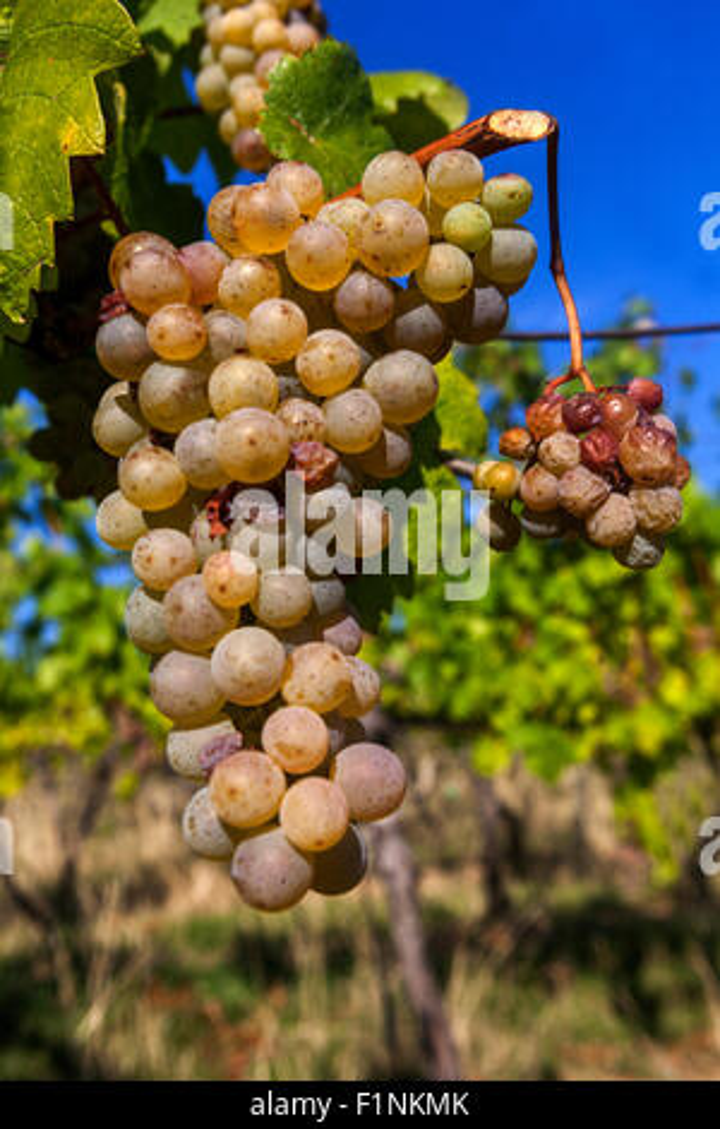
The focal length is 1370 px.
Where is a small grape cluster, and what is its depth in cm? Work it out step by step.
Position in the image: (591, 474)
Edges: (481, 488), (687, 462)
Size in the image = √((687 − 481)² + (488 − 462)²) = 208 px
True size ≈ 3.9 cm
Distance = focal length × true size / size in the image = 1370 × 3.9 / 208 = 25.7 cm
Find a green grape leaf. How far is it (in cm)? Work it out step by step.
Position in the image: (325, 116)
Edges: (303, 56), (349, 186)
Size in the image = √((349 − 303)² + (186 − 56)²) = 138 px
True size ≈ 3.0 cm
Distance = focal length × true size / size in the image = 1370 × 3.0 / 138 = 29.8 cm
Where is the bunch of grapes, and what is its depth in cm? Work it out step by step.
Position in the image: (231, 464)
Edges: (246, 897), (318, 176)
Size in the image = √((318 − 246)² + (897 − 176)²) = 725 px
True size ≈ 13.0 cm
Distance = focal length × true size / size in the image = 1370 × 13.0 / 725 = 24.6 cm
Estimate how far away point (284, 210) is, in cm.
24.9
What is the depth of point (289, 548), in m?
0.243
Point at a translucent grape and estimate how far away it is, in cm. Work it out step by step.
Position in the image: (270, 873)
Edges: (243, 841), (296, 904)
Size in the image = √((296 − 243)² + (904 − 841)²) = 82 px
True size ≈ 1.4 cm
Distance = focal length × true size / size in the image = 1370 × 1.4 / 82 = 23.4 cm
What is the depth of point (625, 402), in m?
0.254
